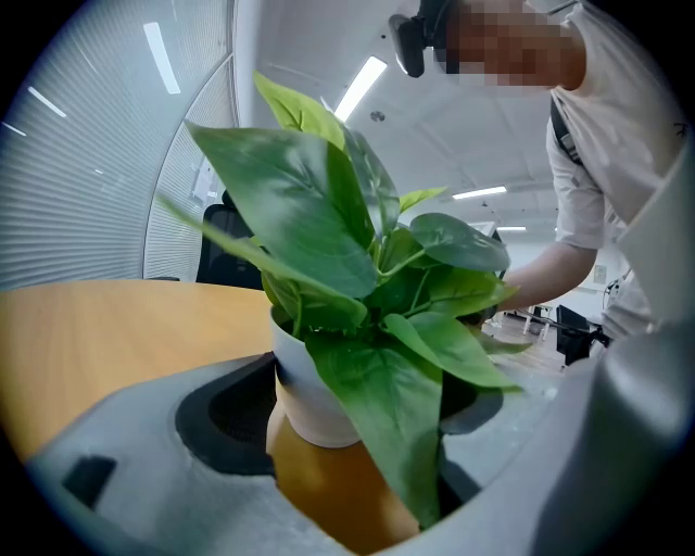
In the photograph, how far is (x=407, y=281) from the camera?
0.320 ft

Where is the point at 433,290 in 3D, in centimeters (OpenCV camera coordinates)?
(5.5, 1.0, 9.7)

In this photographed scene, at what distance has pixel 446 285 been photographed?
0.312 feet

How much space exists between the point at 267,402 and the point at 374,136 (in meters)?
3.92

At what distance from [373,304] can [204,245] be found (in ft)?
3.25

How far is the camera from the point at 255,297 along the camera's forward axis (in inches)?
17.35

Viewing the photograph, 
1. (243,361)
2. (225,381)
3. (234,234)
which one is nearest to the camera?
(225,381)

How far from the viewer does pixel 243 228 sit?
2.616 feet

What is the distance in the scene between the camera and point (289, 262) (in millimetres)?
74

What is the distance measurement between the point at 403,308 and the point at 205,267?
0.97 meters

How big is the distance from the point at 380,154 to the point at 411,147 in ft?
2.20

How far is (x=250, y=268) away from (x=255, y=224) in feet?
2.83

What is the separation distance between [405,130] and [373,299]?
3768 millimetres

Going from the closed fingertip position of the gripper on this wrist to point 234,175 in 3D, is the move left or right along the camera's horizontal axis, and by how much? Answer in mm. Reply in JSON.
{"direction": "left", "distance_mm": 58}

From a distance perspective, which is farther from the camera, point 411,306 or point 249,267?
point 249,267

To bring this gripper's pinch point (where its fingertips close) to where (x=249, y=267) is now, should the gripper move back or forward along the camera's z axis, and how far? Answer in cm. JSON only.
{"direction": "forward", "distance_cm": 67.6}

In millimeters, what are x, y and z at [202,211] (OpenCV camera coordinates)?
(-1553, -687, 1350)

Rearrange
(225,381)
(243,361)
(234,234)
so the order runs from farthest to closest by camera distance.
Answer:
(234,234) > (243,361) > (225,381)

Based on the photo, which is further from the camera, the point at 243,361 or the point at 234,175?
the point at 243,361

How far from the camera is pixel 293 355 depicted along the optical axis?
0.08 metres

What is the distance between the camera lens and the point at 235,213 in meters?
0.78

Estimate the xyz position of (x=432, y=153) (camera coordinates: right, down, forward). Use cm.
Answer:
(173.9, -248.9, 267.3)

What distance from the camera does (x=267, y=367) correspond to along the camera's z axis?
9.0 cm

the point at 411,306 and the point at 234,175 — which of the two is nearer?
the point at 234,175

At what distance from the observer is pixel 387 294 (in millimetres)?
99

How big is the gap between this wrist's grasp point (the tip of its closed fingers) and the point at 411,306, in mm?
48

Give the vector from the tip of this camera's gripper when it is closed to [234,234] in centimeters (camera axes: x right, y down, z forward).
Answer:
(-62.4, -27.7, 66.3)
